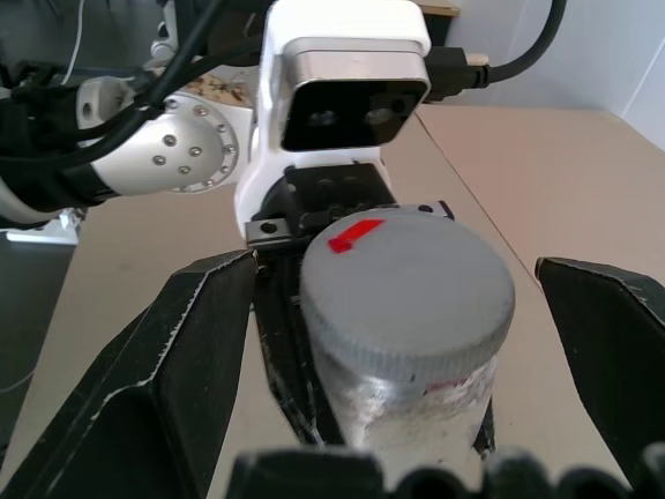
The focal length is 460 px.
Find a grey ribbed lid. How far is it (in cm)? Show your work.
Location: (411, 305)
Opposite edges: (300, 295), (514, 295)
Apparent span = 514 - 300 = 214 px
Actual span ≈ 4.4 cm
Distance from the camera = focal length × actual span / apparent span = 460 × 4.4 / 214 = 9.5 cm
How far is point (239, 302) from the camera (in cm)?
9.1
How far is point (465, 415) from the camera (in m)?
0.099
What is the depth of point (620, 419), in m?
0.075
